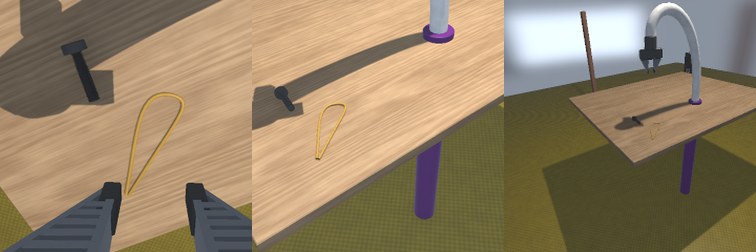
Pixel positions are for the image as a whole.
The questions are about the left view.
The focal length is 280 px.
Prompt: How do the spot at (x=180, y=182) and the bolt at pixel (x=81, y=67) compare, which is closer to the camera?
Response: It's the bolt at pixel (x=81, y=67).

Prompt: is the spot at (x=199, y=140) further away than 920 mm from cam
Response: No.

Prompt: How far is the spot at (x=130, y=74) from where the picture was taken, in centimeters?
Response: Estimated at 38.0 cm.

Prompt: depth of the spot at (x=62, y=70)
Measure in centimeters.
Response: Around 38.6 cm.

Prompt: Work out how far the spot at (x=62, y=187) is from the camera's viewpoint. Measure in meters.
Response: It's 0.450 m away.

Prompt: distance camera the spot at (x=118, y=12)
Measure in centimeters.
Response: Roughly 35.5 cm.

